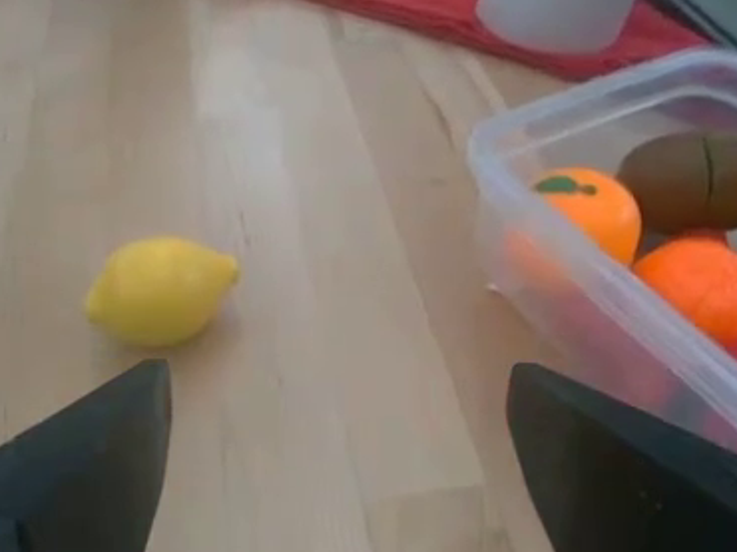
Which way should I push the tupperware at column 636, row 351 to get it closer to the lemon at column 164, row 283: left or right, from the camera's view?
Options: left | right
left
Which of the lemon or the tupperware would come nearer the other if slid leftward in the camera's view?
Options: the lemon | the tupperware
the tupperware
